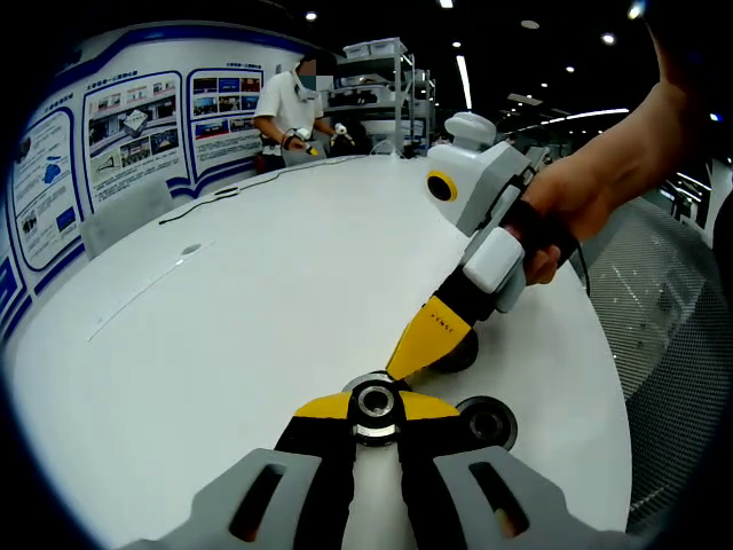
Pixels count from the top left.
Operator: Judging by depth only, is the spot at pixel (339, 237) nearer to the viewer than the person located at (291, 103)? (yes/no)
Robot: Yes.
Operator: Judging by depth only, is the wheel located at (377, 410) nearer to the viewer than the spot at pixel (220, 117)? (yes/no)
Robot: Yes.
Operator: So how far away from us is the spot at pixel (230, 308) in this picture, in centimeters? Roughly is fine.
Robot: Close to 21 centimeters.
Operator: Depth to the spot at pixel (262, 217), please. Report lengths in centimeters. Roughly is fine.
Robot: Around 45 centimeters.
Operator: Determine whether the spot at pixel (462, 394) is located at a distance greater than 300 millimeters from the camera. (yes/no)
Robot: No.
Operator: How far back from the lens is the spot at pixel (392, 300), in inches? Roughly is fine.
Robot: 9 inches or so.
